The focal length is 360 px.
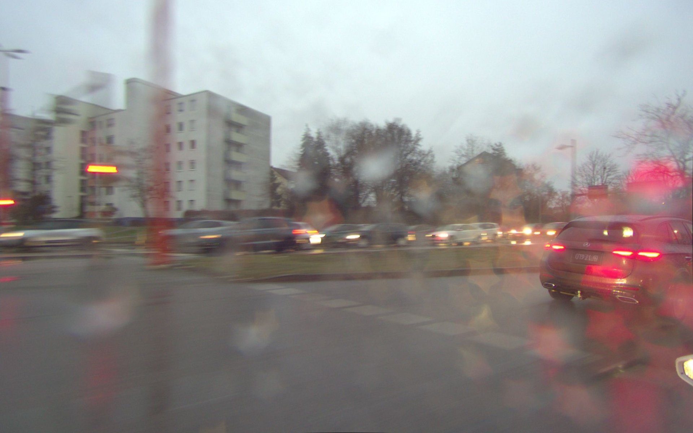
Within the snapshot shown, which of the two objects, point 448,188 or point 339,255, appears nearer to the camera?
point 339,255

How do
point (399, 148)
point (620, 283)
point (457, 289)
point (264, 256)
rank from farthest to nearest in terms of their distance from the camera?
1. point (399, 148)
2. point (264, 256)
3. point (457, 289)
4. point (620, 283)

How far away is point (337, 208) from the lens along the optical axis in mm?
44533

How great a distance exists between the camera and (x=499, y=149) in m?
61.0

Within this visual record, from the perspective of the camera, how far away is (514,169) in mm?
60707

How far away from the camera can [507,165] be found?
60.6 m

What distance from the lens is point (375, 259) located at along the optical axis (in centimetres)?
1207

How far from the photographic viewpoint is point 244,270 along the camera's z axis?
8740mm

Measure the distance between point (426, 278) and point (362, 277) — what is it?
5.25ft

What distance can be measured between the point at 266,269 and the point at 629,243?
23.8ft

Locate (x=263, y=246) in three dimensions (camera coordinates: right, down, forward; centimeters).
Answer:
(-233, 71, 967)

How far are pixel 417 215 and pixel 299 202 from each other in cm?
1503

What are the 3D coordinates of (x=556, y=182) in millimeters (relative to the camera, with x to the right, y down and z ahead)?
(3181, -550, 5464)

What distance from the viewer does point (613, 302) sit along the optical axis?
4.84 metres

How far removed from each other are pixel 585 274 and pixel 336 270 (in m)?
5.19

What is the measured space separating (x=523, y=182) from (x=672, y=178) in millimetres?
27611

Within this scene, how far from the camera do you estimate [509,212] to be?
5874 centimetres

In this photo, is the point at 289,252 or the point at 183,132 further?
the point at 183,132

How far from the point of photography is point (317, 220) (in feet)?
131

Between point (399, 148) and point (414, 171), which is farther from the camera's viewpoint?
point (399, 148)

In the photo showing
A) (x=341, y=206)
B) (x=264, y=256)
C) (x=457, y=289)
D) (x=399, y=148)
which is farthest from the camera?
(x=399, y=148)

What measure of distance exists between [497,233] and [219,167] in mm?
38774

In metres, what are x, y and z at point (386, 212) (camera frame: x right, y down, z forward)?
(4.84, -0.83, 46.01)
